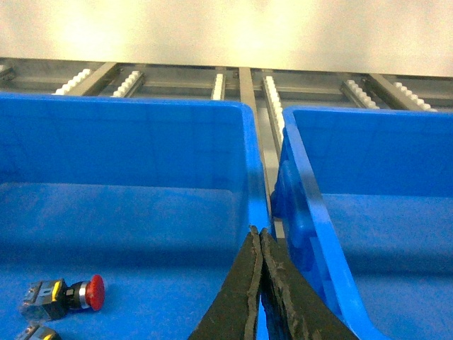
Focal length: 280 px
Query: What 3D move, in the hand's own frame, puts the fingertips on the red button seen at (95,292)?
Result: Left 16.4 centimeters, down 20.0 centimeters, forward 13.2 centimeters.
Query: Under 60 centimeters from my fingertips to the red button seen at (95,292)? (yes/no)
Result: Yes.
